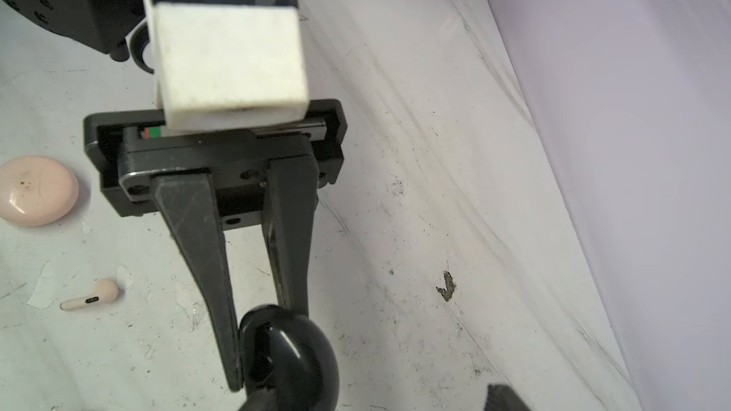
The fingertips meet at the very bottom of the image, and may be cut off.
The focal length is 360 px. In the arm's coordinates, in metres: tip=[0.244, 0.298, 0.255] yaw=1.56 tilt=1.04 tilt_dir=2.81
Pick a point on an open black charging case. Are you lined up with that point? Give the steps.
Open black charging case: pixel (300, 378)
Going straight down, the gripper lands at: (326, 408)
Gap right in the picture ≈ -0.010 m
Gap up in the picture ≈ 0.009 m
Picture right, in the arm's axes = (cos(yaw), sin(yaw)) = (cos(1.56), sin(1.56)) = (0.011, 1.000)
Picture up, in the arm's axes = (-sin(yaw), cos(yaw)) = (-1.000, 0.011)
Move = gap right · picture right + gap up · picture up = -0.010 · (0.011, 1.000) + 0.009 · (-1.000, 0.011) = (-0.009, -0.010) m
Target = tip + move = (0.244, 0.298) + (-0.009, -0.010) = (0.235, 0.288) m
Distance to move = √((-0.009)² + (-0.010)²) = 0.013 m
Lined up (within 0.02 m)? 0.013 < 0.02, so yes
